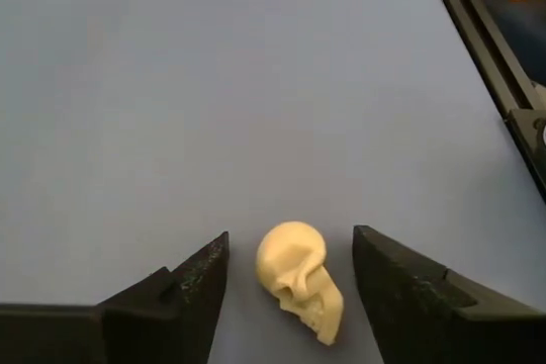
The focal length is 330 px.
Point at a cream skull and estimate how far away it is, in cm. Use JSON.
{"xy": [294, 277], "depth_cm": 9.1}
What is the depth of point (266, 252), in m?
0.10
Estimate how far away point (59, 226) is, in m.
0.12
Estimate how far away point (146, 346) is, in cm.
4.6
